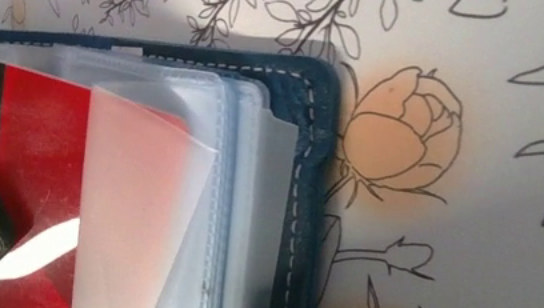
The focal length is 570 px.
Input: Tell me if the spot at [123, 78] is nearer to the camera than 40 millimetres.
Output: no
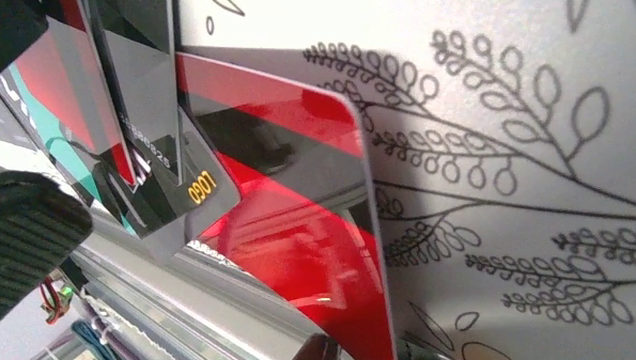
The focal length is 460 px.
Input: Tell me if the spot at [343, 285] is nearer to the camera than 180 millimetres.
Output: yes
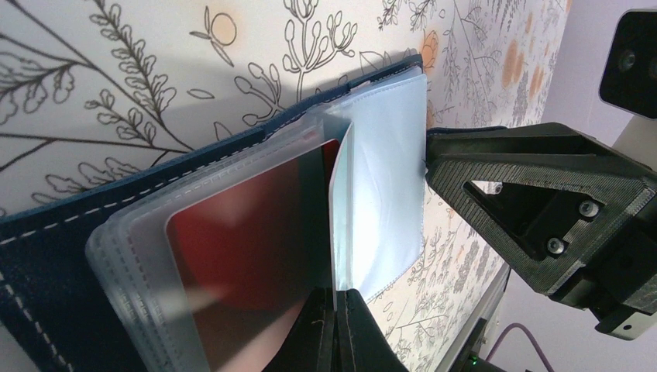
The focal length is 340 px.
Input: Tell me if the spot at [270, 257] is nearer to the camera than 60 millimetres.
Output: no
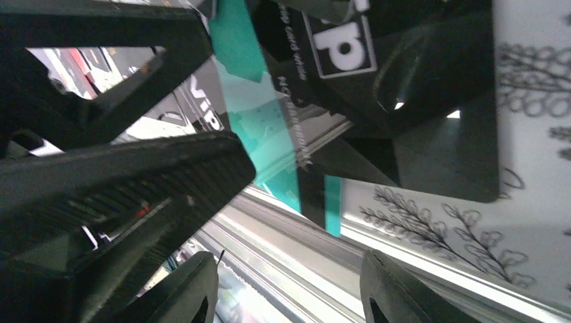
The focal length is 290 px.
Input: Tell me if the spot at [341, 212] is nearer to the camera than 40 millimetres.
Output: no
